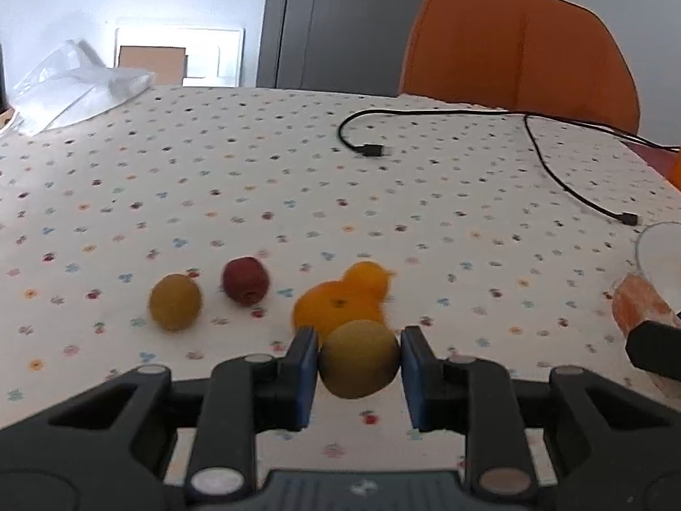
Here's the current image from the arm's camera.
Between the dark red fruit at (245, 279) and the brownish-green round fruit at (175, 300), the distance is 1.5 inches.
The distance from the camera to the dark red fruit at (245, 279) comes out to 9.3 inches.
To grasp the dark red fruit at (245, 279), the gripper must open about 0.9 inches.
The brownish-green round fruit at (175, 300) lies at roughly 8.4 inches from the camera.
